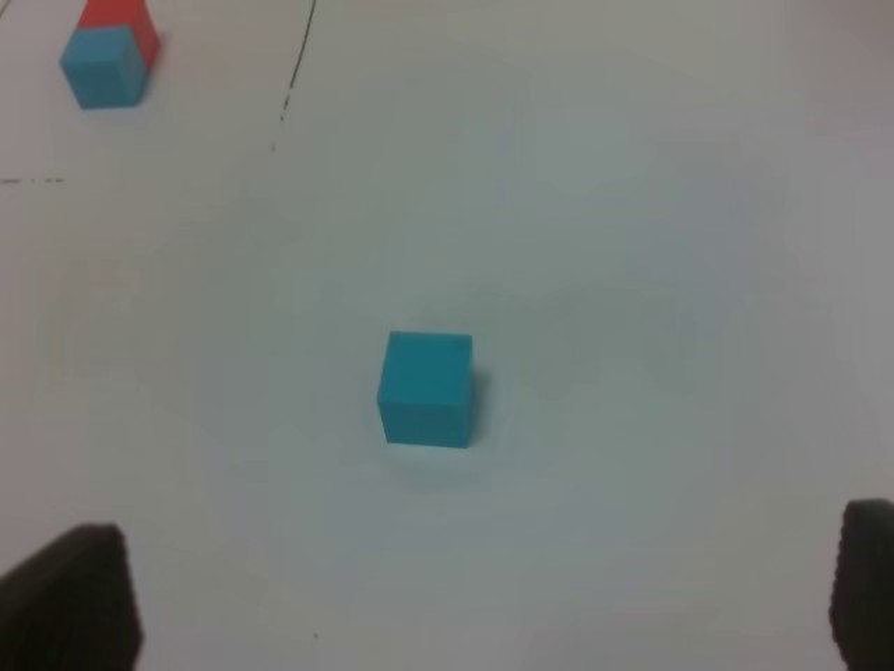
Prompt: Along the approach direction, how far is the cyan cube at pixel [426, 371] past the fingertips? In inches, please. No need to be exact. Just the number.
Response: 10

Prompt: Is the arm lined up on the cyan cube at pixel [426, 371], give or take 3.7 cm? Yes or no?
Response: No.

